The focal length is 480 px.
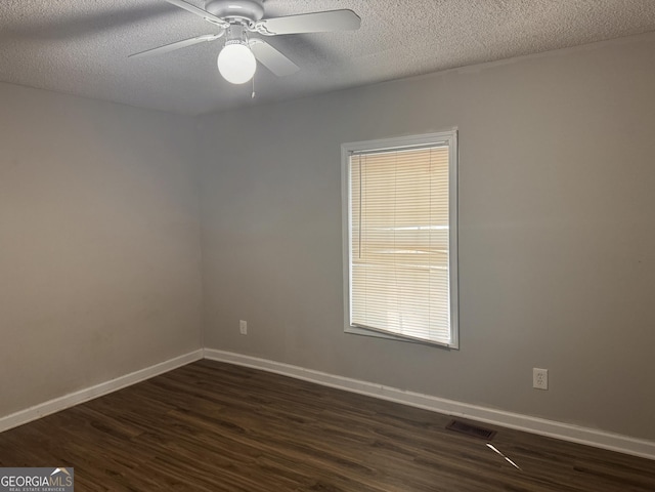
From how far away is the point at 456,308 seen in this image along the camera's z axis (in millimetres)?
3232

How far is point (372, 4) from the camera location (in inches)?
84.6

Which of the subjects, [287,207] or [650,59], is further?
[287,207]

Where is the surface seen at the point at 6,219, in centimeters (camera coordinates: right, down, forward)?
(-215, -17, 319)

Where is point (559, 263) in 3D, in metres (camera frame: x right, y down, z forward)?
(1.41, 0.11, 2.89)

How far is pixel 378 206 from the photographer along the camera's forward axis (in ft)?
11.6

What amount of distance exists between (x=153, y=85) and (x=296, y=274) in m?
1.79

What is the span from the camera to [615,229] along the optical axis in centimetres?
272

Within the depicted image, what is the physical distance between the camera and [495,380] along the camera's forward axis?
10.3 feet

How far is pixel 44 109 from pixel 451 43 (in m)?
2.81

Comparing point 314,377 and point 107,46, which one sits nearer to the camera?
point 107,46

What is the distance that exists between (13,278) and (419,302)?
110 inches

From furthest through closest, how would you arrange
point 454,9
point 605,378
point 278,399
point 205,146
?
1. point 205,146
2. point 278,399
3. point 605,378
4. point 454,9

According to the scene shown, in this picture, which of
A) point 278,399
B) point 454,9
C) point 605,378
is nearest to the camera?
point 454,9

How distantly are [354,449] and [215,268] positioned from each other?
2.30m

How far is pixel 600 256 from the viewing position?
2.77 m

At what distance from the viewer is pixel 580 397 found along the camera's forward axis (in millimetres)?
2867

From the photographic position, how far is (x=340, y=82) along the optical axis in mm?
3414

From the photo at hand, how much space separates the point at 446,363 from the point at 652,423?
1196 mm

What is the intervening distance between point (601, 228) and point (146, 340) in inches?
140

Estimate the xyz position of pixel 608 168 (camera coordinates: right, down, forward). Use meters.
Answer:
(1.60, -0.44, 2.72)

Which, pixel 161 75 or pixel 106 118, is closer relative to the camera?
pixel 161 75

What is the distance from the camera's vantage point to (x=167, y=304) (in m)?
4.30
